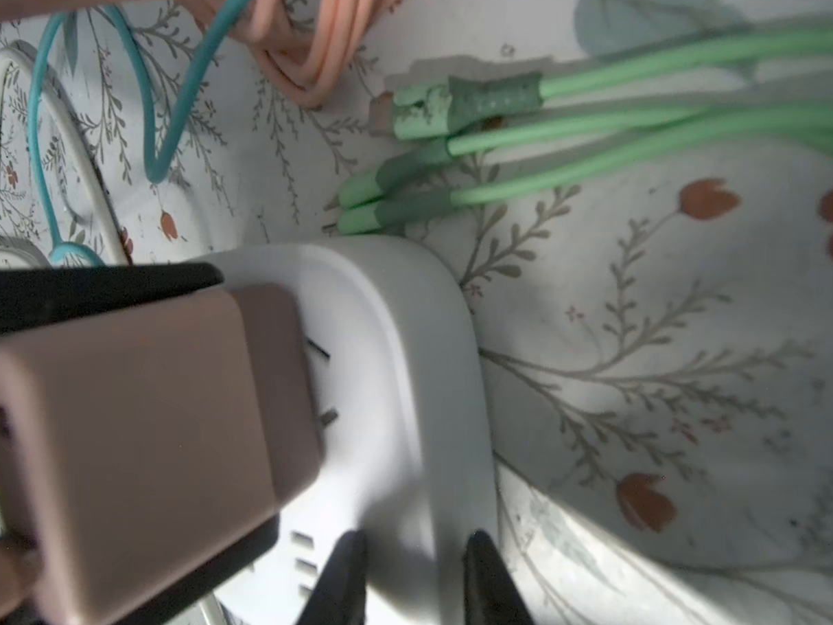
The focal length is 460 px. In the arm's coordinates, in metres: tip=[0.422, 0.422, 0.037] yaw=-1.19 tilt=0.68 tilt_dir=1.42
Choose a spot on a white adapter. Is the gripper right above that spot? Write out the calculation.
White adapter: at (407, 476)
Spot straight below the gripper: (413, 557)
Gap right in the image ≈ 0.001 m
Gap up in the image ≈ 0.019 m
Image right, in the arm's axes = (cos(yaw), sin(yaw)) = (cos(-1.19), sin(-1.19)) = (0.372, -0.928)
Image up, in the arm's axes = (-sin(yaw), cos(yaw)) = (0.928, 0.372)
Move = gap right * image right + gap up * image up = 0.001 * (0.372, -0.928) + 0.019 * (0.928, 0.372) = (0.018, 0.006) m
Goal = tip + move = (0.422, 0.422) + (0.018, 0.006) = (0.440, 0.428) m
Length of the move = sqrt(0.018^2 + 0.006^2) = 0.019 m
Lined up (within 0.02 m)? 0.019 < 0.02, so yes
